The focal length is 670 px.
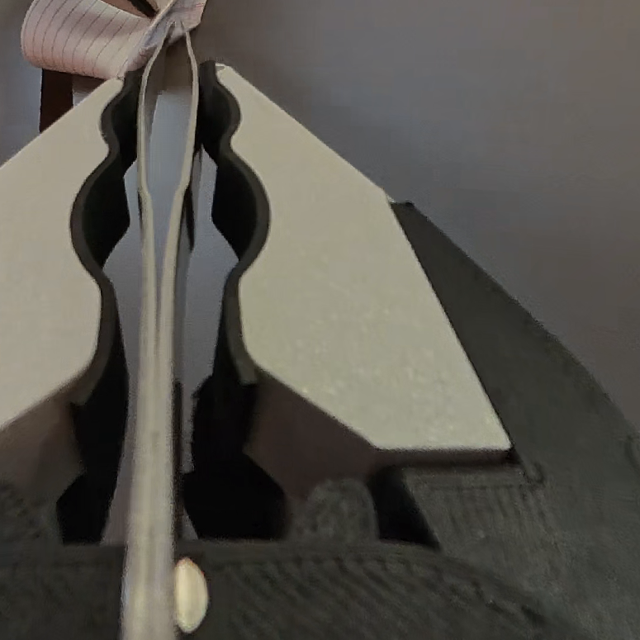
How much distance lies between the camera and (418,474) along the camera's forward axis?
0.072 m

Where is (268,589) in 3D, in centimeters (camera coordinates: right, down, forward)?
(-0.5, 1.9, 5.8)

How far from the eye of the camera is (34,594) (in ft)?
0.179

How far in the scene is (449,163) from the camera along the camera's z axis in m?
0.186

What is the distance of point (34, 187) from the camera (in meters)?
0.091

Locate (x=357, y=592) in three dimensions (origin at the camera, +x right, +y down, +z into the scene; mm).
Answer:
(2, 19, 60)

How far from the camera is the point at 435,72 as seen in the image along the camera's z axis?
7.72 inches

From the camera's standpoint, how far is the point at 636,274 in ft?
0.528

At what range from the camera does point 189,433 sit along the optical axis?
0.647 feet

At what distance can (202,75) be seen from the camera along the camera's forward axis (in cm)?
12.4

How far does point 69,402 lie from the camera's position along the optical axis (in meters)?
0.070
